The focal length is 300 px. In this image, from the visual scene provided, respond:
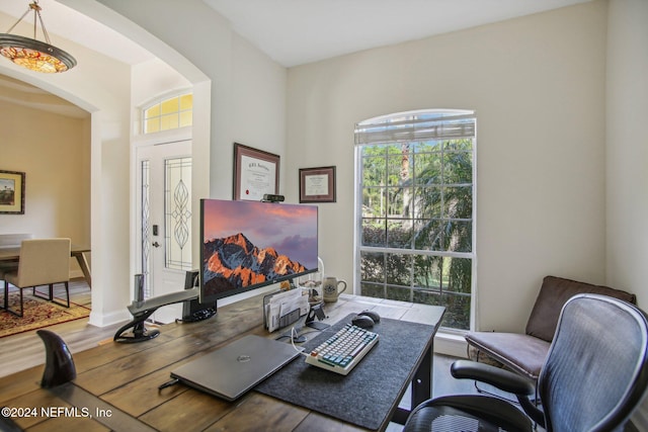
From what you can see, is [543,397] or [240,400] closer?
[240,400]

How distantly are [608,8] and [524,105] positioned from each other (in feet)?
2.55

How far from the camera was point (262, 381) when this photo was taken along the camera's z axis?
93cm

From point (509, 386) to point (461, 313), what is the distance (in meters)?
1.68

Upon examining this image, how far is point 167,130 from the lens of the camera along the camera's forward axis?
3.17m

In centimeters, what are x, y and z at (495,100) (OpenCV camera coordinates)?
(142, -95, 245)

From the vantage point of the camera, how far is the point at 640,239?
5.76ft

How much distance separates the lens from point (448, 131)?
262 centimetres

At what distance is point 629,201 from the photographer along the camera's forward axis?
1.88 metres

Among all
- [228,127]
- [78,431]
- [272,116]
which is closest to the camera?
[78,431]

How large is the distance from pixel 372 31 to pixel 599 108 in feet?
6.07

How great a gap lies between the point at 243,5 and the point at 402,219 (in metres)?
2.24

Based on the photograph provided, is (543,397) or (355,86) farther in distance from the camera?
(355,86)

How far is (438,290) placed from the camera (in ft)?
8.98

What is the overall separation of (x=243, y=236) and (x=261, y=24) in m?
2.15

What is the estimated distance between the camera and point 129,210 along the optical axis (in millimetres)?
3500

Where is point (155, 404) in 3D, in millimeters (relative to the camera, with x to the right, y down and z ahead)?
(-465, 519, 817)

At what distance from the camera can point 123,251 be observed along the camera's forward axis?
11.4 feet

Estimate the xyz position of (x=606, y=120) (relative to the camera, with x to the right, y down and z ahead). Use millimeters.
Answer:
(2034, -684, 2131)

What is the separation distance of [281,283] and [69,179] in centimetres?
620

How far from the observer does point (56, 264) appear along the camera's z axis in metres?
3.81

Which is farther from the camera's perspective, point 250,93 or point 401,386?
point 250,93

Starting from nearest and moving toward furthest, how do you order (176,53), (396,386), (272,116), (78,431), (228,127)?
(78,431), (396,386), (176,53), (228,127), (272,116)
